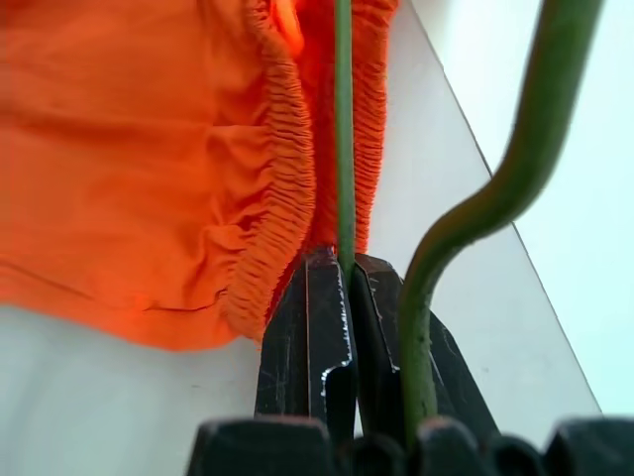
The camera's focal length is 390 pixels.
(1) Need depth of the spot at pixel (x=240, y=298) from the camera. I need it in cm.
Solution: 12.2 cm.
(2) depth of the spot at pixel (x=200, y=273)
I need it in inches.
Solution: 5.4 in.
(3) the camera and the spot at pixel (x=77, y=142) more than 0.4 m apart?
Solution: No.
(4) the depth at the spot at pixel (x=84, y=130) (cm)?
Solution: 16.2 cm.
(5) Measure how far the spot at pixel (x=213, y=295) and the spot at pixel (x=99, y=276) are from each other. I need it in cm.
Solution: 5.0 cm.
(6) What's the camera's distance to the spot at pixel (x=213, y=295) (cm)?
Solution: 13.3 cm.
